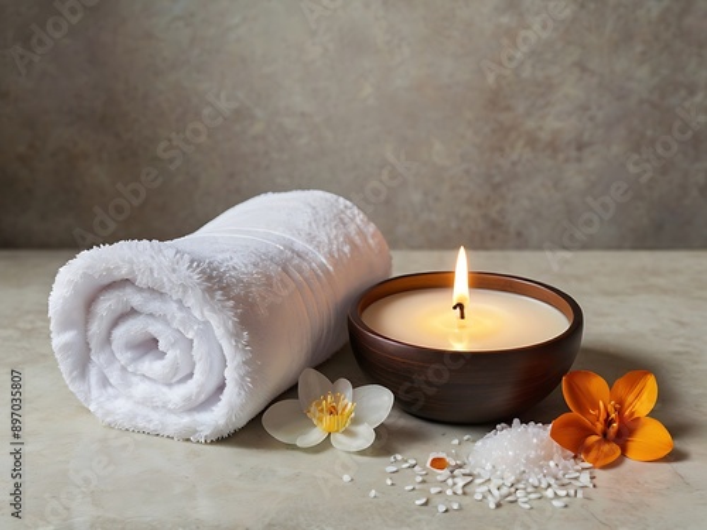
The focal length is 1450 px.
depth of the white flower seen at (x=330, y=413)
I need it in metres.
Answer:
0.810
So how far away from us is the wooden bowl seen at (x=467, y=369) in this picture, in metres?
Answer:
0.780
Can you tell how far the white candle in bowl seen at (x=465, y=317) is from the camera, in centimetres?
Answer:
84.8
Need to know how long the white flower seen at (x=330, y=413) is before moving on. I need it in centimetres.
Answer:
7.3
